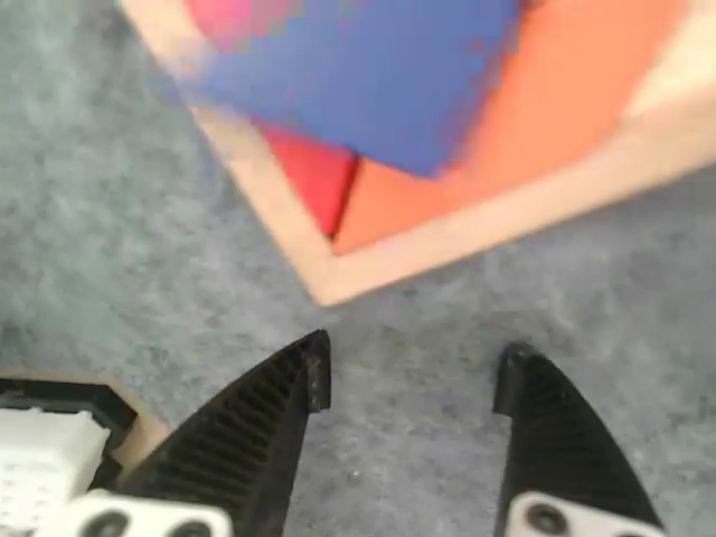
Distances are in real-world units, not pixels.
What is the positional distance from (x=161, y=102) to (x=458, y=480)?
0.116 metres

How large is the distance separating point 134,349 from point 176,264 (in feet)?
0.101

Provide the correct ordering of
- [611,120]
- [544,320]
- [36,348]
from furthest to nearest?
[36,348] → [544,320] → [611,120]

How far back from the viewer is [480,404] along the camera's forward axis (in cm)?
12.1

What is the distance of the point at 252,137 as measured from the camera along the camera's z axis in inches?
3.28

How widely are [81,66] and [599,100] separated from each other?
0.281 ft

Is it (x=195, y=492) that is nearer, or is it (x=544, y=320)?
(x=195, y=492)

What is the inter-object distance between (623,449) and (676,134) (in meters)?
0.082

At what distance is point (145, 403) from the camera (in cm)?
13.8

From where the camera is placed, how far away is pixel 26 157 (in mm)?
102

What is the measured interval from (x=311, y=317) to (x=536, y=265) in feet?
0.161

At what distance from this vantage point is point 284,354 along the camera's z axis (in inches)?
4.26

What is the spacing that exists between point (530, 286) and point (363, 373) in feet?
0.144

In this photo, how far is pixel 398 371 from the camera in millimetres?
119

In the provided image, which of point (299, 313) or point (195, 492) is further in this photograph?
point (299, 313)

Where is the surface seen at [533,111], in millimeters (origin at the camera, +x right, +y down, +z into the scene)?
(26, -22, 74)

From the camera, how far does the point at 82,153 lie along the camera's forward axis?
10.0 cm

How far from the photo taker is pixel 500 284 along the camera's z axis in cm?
10.3

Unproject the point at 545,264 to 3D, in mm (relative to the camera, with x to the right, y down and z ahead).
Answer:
(38, 0, 100)

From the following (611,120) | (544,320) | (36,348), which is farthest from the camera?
(36,348)

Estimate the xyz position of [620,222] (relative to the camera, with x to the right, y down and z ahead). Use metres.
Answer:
(0.049, -0.007, 0.094)

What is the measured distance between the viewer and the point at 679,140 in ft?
0.246
